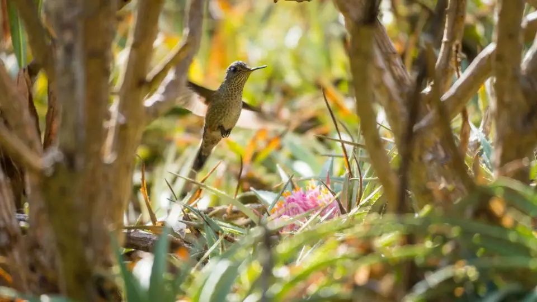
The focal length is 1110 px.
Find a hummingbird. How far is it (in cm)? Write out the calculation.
Position in the image: (221, 108)
Opposite edges: (194, 170), (243, 62)
Span in the image = sqrt((243 - 194)**2 + (170 - 62)**2) = 119 px
Real span ~ 10.1 cm
Distance from the camera = focal length * real span / span in the image = 1110 * 10.1 / 119 = 94.2 cm
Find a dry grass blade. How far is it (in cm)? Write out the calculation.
Position in the image: (339, 135)
Opposite edges: (323, 90), (352, 176)
Span in the image = sqrt((352 - 323)**2 + (176 - 90)**2) = 91 px
Real span ~ 5.5 cm
Distance from the camera = focal length * real span / span in the image = 1110 * 5.5 / 91 = 67.1 cm
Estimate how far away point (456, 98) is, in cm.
58.0
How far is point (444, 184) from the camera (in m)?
0.54
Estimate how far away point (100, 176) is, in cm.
51.4
